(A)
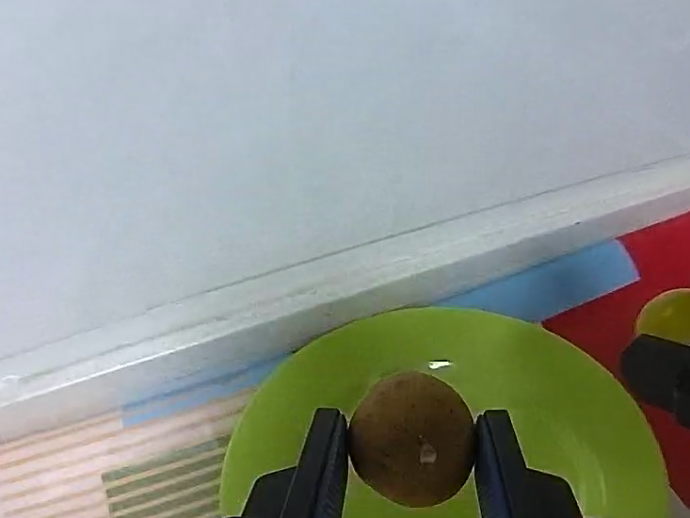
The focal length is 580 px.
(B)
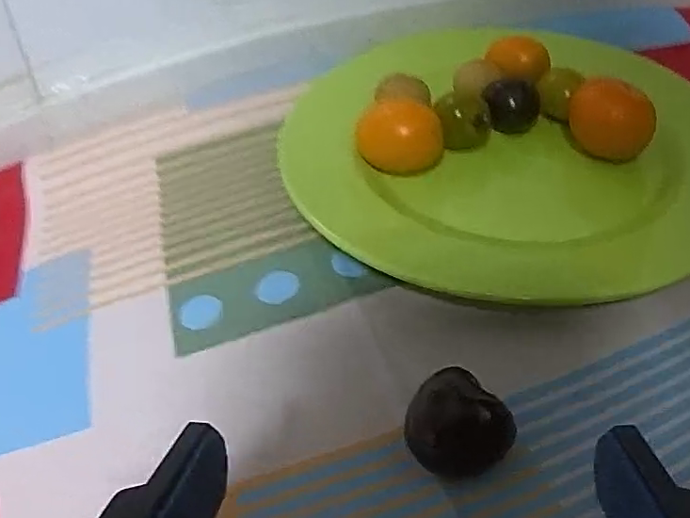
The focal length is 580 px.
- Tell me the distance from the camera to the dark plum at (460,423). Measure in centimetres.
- 14.6 cm.
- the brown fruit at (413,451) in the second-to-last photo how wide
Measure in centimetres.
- 2.6 cm.
